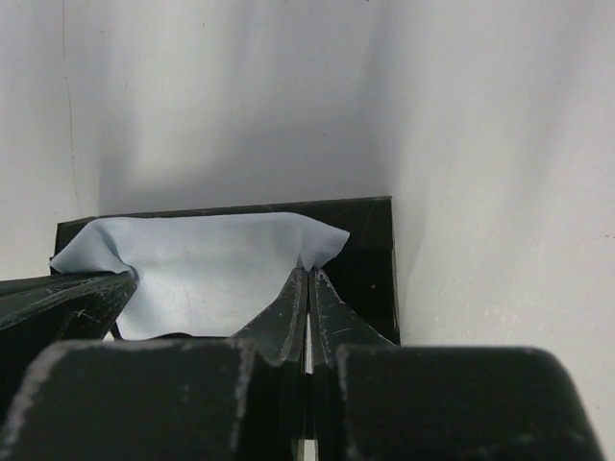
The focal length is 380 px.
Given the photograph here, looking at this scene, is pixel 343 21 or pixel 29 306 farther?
pixel 343 21

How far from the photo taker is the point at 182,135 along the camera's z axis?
0.617 feet

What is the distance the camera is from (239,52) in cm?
17.4

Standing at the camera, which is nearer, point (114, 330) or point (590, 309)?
point (590, 309)

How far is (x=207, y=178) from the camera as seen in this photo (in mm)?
188

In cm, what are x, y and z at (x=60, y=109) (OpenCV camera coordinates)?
(-13.7, -6.8, 20.3)

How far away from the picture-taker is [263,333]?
0.272 ft

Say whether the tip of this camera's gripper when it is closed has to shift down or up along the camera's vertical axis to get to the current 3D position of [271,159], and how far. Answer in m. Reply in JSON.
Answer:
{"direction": "up", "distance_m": 0.052}

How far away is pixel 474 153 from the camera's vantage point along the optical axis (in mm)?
157

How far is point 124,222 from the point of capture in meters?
0.16

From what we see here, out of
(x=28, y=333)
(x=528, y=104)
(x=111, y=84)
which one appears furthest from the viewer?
(x=111, y=84)

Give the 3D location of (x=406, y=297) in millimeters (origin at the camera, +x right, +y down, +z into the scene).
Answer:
(44, 30, 173)

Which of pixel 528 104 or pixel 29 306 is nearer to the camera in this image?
pixel 29 306

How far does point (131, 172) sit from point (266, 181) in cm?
7.6

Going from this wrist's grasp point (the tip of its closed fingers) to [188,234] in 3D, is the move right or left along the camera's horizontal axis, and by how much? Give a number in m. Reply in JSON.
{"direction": "left", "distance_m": 0.050}

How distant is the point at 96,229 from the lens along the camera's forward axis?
0.526ft

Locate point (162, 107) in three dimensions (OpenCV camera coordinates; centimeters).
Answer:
(-7.5, -6.3, 18.8)

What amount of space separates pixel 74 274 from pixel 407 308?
14.7 cm

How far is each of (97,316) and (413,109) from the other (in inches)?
6.30

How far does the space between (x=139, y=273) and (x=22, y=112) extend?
125mm

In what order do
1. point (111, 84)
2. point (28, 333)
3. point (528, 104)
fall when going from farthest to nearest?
point (111, 84) > point (528, 104) > point (28, 333)

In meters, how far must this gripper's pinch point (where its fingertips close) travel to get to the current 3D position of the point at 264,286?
0.03

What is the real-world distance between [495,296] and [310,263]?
0.09m

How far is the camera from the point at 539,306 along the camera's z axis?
6.27 inches

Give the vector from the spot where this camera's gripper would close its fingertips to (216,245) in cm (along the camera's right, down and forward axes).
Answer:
(-3.8, -1.2, 0.5)

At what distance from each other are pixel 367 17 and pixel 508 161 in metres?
0.09

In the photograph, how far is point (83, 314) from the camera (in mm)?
148
